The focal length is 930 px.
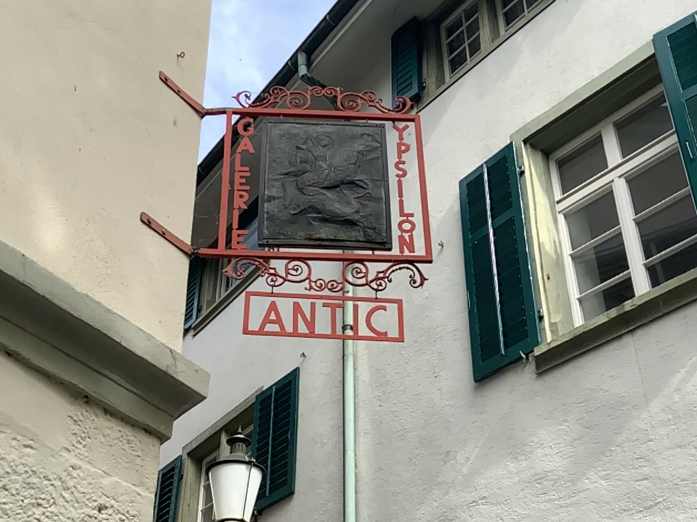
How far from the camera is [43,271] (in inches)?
80.7

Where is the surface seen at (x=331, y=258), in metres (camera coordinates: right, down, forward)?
(-0.05, -0.01, 2.66)

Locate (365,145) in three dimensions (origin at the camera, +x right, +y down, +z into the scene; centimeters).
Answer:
(5, -36, 292)

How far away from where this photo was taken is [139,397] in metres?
2.26

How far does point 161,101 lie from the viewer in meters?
2.84

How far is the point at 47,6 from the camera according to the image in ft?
8.27

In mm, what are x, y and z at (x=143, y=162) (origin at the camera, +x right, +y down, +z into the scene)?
(-580, -278, 2651)

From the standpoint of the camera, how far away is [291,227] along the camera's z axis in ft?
8.95

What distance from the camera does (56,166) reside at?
2.32 metres

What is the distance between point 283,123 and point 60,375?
1.21 meters

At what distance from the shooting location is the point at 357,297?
8.61 ft

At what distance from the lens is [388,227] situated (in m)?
2.76

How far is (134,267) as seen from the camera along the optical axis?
2.45 m
